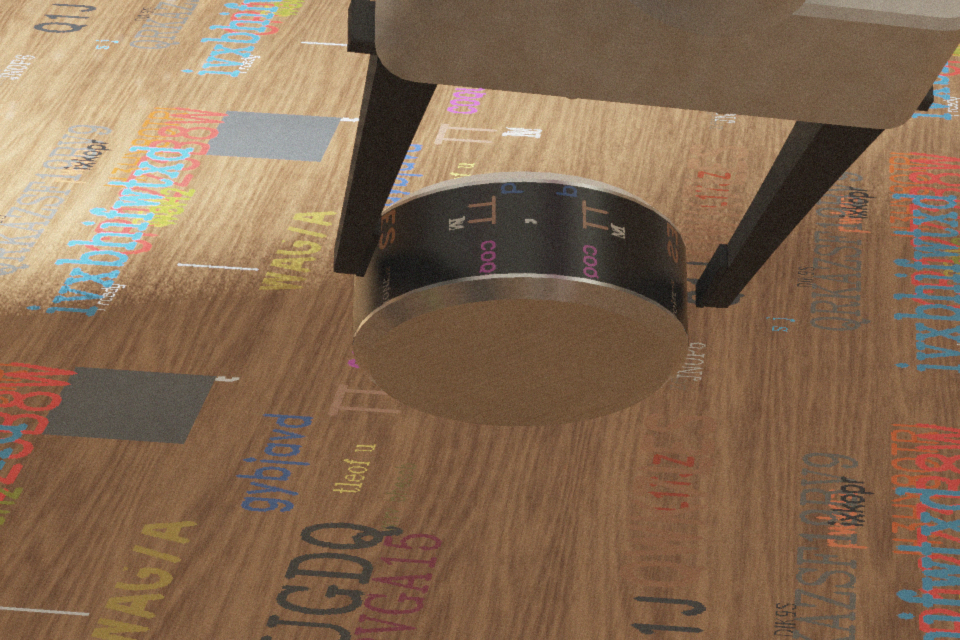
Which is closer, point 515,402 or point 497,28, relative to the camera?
point 497,28

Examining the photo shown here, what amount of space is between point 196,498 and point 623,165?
0.407 meters

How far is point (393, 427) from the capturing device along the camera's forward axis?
126.3cm

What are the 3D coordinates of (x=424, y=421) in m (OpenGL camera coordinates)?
(-0.019, -0.035, -1.269)

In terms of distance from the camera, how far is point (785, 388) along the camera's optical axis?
4.301 feet

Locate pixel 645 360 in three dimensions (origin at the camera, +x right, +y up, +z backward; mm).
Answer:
(42, -10, -921)

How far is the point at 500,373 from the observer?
3.044 feet

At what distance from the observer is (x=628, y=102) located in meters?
0.803

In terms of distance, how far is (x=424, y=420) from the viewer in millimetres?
1270

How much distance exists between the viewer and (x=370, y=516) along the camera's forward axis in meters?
1.189

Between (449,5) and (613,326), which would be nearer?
(449,5)

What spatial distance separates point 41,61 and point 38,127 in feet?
0.337

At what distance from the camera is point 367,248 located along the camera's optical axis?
89.6 cm

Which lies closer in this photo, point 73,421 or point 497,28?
point 497,28

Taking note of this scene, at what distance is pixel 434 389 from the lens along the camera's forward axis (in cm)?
93.7

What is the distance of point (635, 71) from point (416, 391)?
0.171 m
